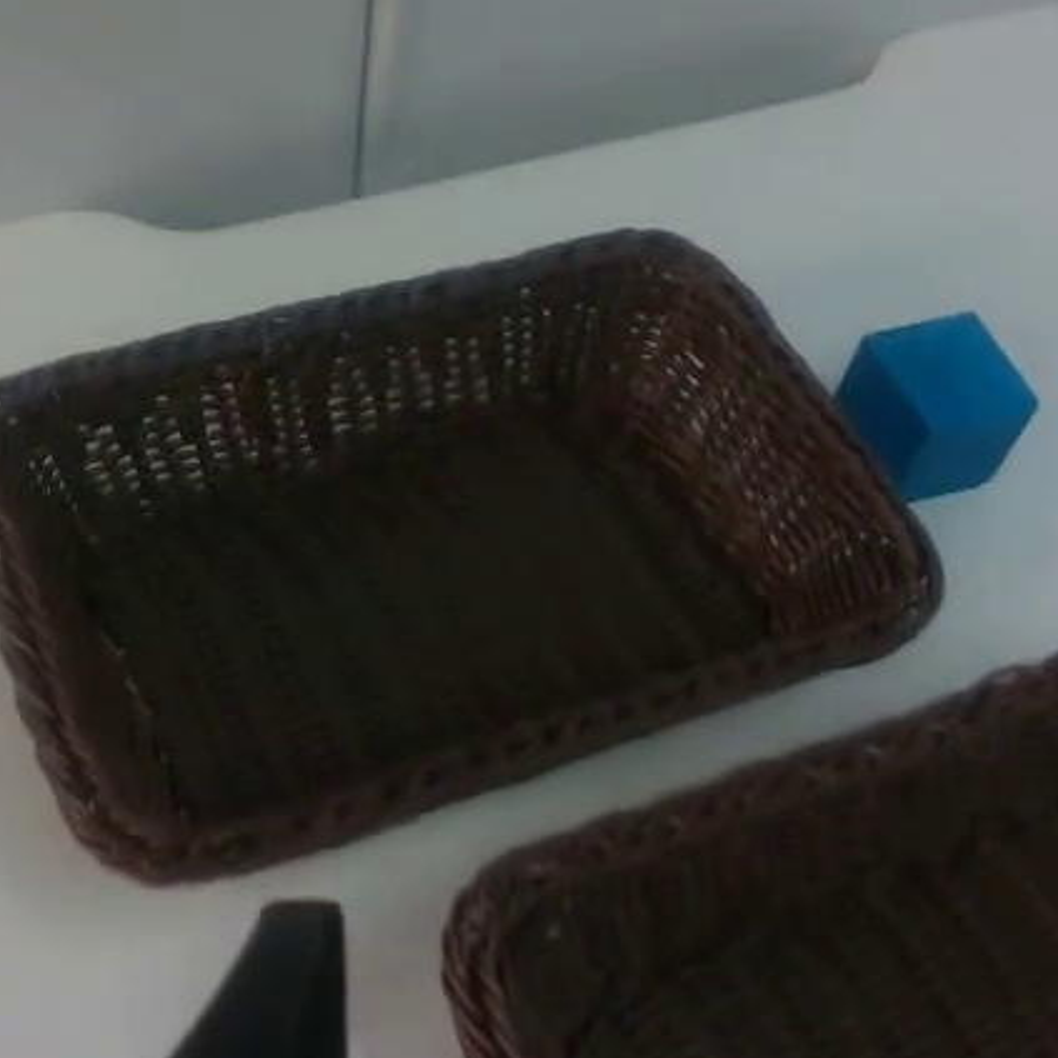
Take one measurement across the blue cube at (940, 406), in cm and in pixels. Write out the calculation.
Actual span ~ 7.2 cm
Edges: (886, 328), (989, 476)
Apparent span = sqrt((989 - 886)**2 + (476 - 328)**2) = 180 px
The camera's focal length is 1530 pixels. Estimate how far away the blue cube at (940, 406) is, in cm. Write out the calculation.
Depth = focal length * actual span / apparent span = 1530 * 7.2 / 180 = 61.2 cm
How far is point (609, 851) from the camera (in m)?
0.441
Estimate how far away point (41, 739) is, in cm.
43.4
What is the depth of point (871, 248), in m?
0.695
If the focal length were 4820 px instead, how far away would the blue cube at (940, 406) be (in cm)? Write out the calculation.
Depth = focal length * actual span / apparent span = 4820 * 7.2 / 180 = 192.8 cm
